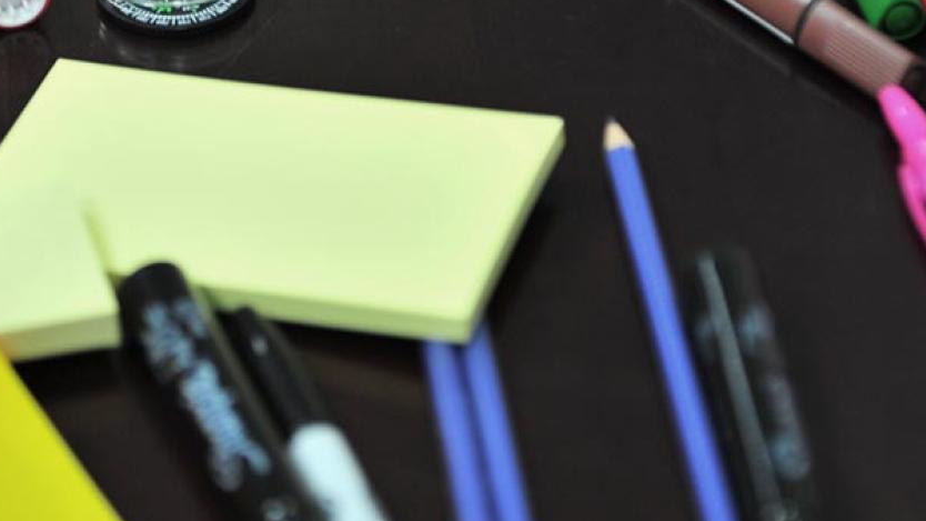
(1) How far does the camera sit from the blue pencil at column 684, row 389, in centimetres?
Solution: That's 67.3 centimetres.
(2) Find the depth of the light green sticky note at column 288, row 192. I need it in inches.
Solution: 28.1 inches from the camera.
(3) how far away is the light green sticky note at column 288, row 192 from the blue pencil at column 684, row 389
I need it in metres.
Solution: Roughly 0.101 metres.
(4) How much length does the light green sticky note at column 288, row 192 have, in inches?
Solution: Approximately 4.7 inches.
